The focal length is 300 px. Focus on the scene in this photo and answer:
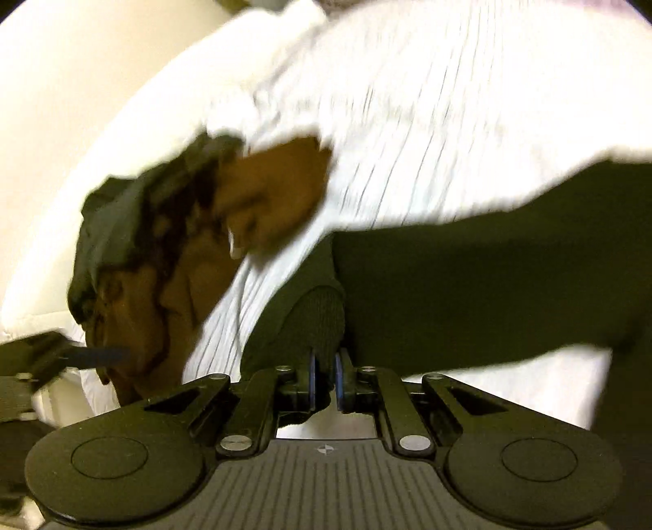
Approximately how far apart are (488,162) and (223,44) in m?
0.82

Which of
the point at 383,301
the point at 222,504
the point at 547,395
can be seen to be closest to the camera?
the point at 222,504

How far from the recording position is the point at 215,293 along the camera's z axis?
337mm

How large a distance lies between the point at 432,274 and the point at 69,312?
723mm

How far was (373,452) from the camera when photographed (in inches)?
2.09

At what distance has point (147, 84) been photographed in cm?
64.7

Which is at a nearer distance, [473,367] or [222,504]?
[222,504]

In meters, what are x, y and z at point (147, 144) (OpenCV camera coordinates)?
(-0.430, -0.326, 0.572)

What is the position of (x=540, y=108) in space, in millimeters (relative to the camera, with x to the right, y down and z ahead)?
(284, -232, 280)

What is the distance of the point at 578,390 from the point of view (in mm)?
151

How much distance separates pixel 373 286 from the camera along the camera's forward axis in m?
0.25

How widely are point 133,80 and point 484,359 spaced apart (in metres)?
1.04

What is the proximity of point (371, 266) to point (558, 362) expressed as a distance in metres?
0.18

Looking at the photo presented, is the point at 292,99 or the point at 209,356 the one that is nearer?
the point at 209,356

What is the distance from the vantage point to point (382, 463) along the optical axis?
49 millimetres

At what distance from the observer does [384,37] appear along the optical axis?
55.4 centimetres

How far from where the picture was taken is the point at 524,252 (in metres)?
0.21
